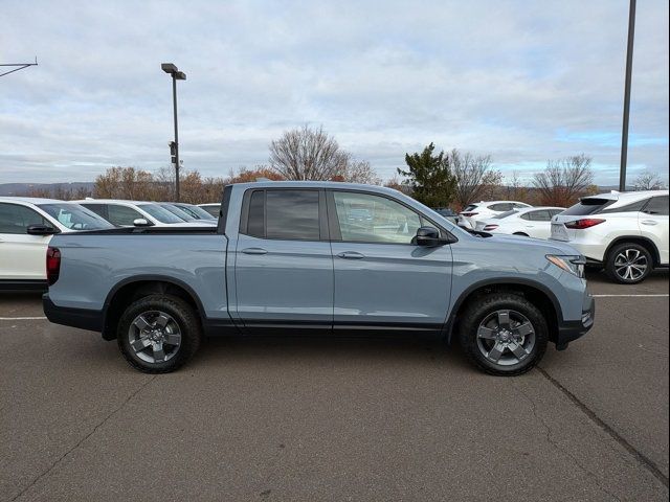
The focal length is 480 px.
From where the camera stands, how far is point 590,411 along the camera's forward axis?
3771 mm

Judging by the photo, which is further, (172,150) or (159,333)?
(172,150)

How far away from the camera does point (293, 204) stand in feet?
15.1

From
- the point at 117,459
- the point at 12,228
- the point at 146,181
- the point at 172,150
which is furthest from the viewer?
the point at 146,181

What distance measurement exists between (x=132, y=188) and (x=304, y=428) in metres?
44.6

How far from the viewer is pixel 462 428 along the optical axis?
11.5 ft

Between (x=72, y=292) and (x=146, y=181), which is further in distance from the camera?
(x=146, y=181)

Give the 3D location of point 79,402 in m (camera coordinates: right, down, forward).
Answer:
(-2.15, 1.27, 4.00)

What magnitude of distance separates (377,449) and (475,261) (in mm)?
1943

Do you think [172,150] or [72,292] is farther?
[172,150]

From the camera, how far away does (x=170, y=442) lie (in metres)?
3.34

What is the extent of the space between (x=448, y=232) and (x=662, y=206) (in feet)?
10.8

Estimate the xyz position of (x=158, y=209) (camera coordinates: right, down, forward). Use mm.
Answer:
(-4289, -1005, 11609)

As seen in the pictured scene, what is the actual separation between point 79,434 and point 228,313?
1.52 meters

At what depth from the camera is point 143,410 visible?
12.6 feet

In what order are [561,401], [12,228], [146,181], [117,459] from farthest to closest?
1. [146,181]
2. [12,228]
3. [561,401]
4. [117,459]

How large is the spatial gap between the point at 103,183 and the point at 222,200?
1794 inches

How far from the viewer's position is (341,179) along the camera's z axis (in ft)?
122

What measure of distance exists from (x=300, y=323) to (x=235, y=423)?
114cm

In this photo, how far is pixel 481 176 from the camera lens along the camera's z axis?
49562mm

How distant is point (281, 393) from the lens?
163 inches

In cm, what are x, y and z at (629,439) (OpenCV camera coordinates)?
(205, 132, 333)

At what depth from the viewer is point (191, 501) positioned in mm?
2729
